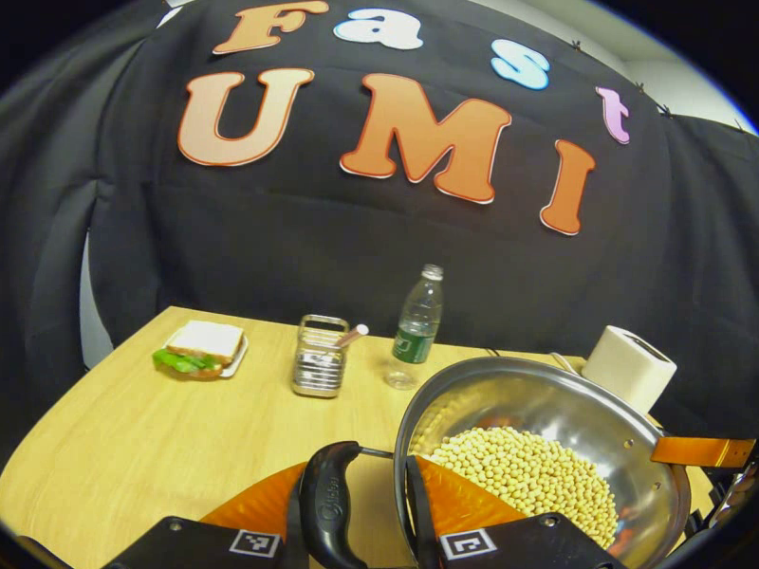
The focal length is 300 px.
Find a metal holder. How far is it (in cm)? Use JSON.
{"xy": [319, 357], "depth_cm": 43.8}
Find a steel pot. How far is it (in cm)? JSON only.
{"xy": [567, 413], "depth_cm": 23.9}
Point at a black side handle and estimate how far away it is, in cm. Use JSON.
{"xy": [330, 508], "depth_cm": 8.9}
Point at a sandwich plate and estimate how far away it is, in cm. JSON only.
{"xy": [202, 348], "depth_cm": 41.1}
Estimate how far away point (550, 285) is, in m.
0.726
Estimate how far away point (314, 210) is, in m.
0.632
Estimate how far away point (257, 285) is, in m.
0.719
